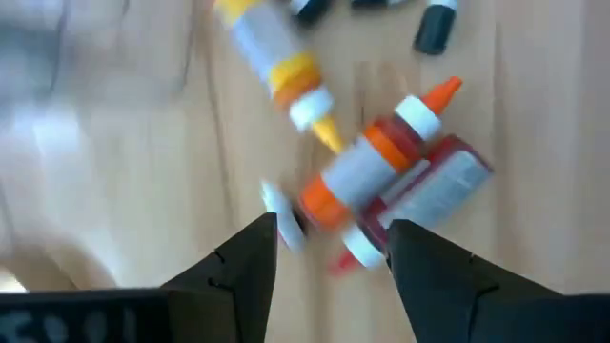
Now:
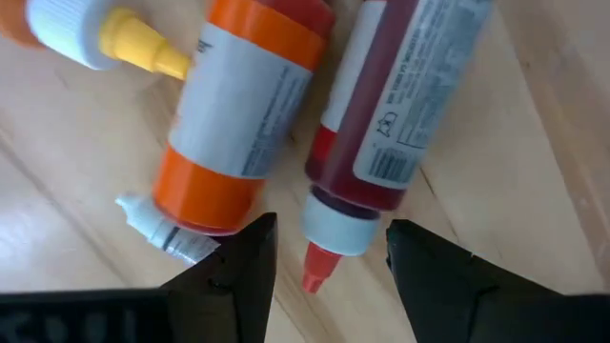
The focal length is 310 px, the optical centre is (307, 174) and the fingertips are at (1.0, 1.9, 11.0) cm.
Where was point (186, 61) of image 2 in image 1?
[340, 143]
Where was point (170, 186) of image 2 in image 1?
[313, 195]
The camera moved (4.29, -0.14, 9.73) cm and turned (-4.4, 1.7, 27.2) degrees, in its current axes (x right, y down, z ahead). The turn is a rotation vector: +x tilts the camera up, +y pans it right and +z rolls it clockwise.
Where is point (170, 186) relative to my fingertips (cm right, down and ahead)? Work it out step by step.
Match in image 1: (313, 195)
Lens distortion: small
Corrected for the turn = (313, 195) rotated by (4.4, -1.7, -27.2) degrees = (308, 169)
Disparity in x = 308 - 170 = 138 px
Pixels from centre = 308 - 307 = 1 px
Depth = (focal length * move right - pixels from centre * move ahead) / disparity = (310 * 4.29 - 1 * 9.73) / 138 = (1329.9 - 9.73) / 138 = 1320.17 / 138 = 9.6 cm
Right of the camera = (x - centre x) * depth / focal length = (170 - 307) * 9.6 / 310 = -4.2 cm
Down from the camera = (y - centre y) * depth / focal length = (186 - 174) * 9.6 / 310 = 0.4 cm
From the fingertips = (right, down, depth) - fingertips = (-4.2, 0.4, 9.6) - (1.0, 1.9, 11.0) = (-5.2, -1.5, -1.4) cm
If I closed now, would that point be between the fingertips? no
